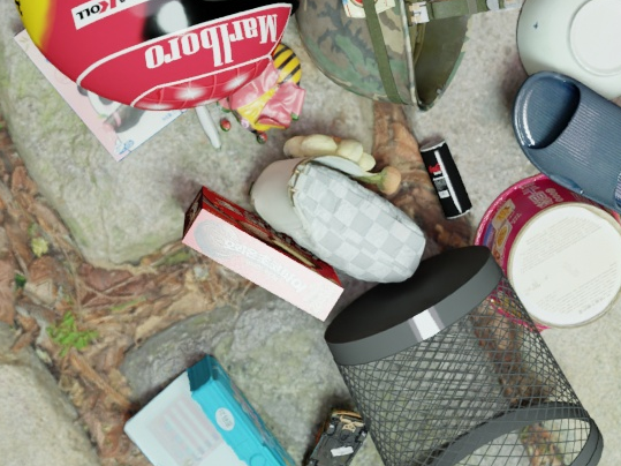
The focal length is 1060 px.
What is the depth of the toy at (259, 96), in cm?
106.7
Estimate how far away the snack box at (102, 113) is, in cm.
103.4
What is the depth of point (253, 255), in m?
1.026
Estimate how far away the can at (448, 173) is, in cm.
112.6
